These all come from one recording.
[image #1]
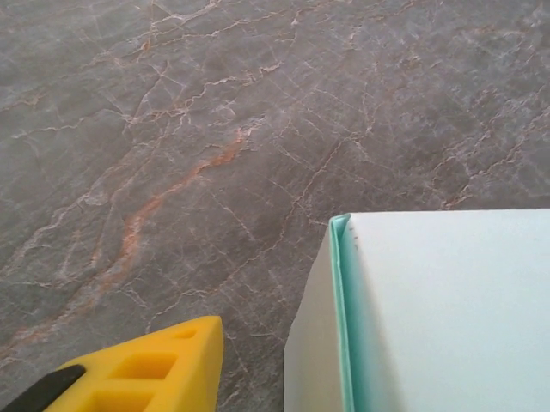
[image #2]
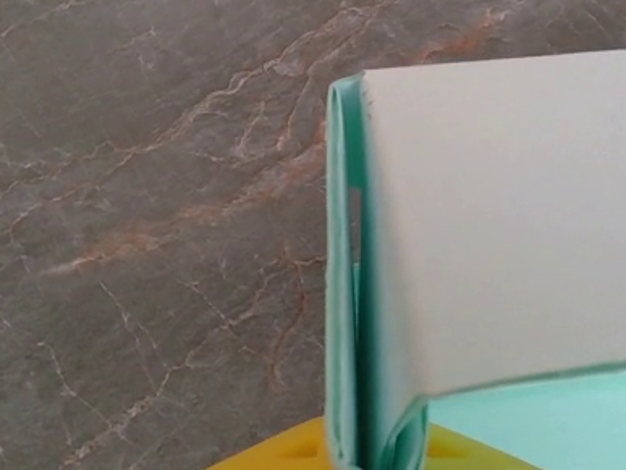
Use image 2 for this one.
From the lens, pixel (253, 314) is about 8 inches away.
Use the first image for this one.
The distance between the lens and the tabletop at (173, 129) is 7 inches.
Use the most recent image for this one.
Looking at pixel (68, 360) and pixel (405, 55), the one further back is pixel (405, 55).
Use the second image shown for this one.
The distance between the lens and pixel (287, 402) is 7 inches.
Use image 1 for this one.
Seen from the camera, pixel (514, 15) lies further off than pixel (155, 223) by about 3 inches.
